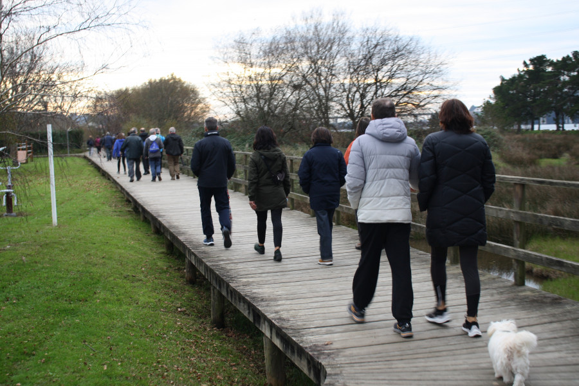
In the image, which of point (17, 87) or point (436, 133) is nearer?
point (436, 133)

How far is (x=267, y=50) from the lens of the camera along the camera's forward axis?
70.2 feet

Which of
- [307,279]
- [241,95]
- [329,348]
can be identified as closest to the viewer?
[329,348]

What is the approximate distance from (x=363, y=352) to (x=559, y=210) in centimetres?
913

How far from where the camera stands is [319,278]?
218 inches

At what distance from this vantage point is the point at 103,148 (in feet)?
130

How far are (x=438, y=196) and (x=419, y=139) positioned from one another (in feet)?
51.8

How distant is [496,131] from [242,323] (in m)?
19.7

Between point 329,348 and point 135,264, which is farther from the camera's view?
point 135,264

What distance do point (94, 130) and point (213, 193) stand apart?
182 centimetres

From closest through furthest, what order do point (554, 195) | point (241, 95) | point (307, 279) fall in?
point (307, 279) → point (554, 195) → point (241, 95)

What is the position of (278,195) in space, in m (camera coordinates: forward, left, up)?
(6.16, 0.12, -0.03)

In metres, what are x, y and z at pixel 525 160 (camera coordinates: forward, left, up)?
(20.30, -9.07, 1.25)

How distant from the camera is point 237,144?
917 inches

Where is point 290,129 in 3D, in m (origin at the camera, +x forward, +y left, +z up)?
(22.25, -0.04, 2.67)

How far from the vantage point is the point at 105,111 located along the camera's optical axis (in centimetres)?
580

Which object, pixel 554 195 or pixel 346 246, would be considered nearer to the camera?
pixel 346 246

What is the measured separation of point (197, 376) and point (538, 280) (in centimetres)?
720

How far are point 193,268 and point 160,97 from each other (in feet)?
97.9

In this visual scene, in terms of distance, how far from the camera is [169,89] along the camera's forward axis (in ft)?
120

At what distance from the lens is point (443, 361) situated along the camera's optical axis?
3.47m

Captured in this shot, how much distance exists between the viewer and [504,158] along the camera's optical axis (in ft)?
69.1

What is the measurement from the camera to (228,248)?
23.7 feet
